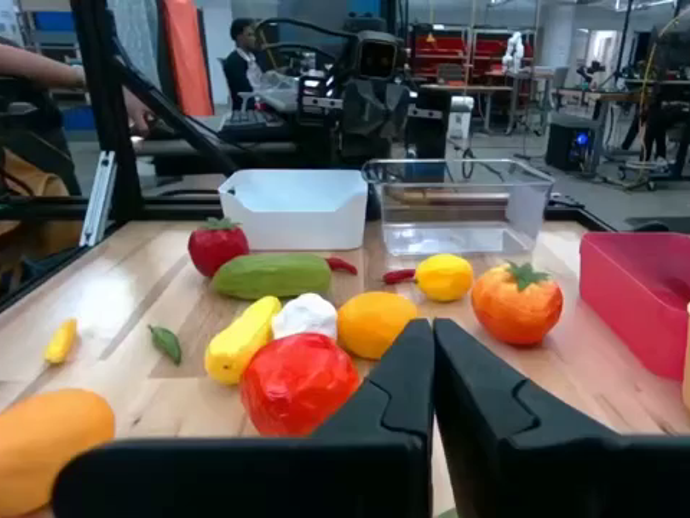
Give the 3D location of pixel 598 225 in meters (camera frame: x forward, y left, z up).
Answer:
(0.679, -0.390, 0.052)

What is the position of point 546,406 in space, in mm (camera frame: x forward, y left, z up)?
(63, -28, -21)

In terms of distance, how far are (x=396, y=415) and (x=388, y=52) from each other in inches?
22.12

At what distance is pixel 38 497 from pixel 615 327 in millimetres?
456

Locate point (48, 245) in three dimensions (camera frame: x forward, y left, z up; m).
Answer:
(1.156, 0.694, 0.032)

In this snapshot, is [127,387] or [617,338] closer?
[127,387]

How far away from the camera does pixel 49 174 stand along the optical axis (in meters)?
1.320

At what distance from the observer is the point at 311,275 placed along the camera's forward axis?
19.43 inches

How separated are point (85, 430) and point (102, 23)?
59.6 cm

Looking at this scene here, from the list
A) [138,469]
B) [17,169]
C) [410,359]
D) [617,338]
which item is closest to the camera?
[138,469]

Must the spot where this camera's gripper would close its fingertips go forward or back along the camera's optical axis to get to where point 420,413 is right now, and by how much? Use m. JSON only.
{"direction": "back", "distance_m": 0.045}

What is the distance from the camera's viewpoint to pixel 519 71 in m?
4.365

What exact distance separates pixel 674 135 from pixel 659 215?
121.0 centimetres

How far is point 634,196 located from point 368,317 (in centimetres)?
412.7

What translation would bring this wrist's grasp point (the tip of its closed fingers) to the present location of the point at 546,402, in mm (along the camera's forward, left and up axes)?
(-44, -8, -1)

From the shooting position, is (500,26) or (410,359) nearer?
(410,359)

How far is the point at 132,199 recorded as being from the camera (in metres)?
0.752

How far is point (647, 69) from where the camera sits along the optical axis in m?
3.774

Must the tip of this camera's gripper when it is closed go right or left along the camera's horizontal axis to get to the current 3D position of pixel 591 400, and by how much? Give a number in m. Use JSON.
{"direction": "right", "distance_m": 0.170}

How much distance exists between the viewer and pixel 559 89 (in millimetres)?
4392

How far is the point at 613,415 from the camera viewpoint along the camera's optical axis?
0.325 meters

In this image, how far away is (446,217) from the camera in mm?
610

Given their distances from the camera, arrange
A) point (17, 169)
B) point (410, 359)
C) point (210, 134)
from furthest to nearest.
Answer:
1. point (17, 169)
2. point (210, 134)
3. point (410, 359)

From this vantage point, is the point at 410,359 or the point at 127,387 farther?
the point at 127,387

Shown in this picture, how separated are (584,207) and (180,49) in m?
4.305

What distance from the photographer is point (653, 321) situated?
35.7cm

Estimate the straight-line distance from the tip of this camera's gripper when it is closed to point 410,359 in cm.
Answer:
2.8
